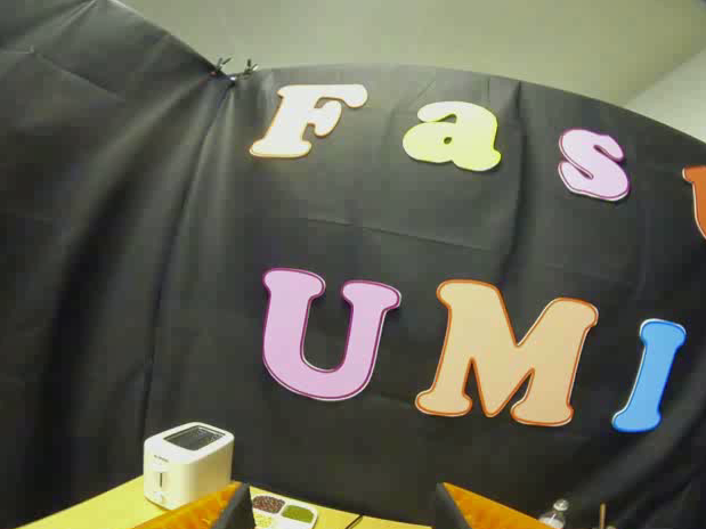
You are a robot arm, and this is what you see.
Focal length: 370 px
Depth to the point at <399, 417>, please. -> 66.6 cm
What distance is the point at <546, 324> from the camera at? -> 64.1 cm
Camera-to-point at <270, 246> range? -> 80.6 cm
Say the depth of the point at <341, 346>. -> 72.2 cm
distance camera the point at <375, 94> -> 84.1 cm
The point at <138, 119> closer than 150 cm to the lens? -> yes
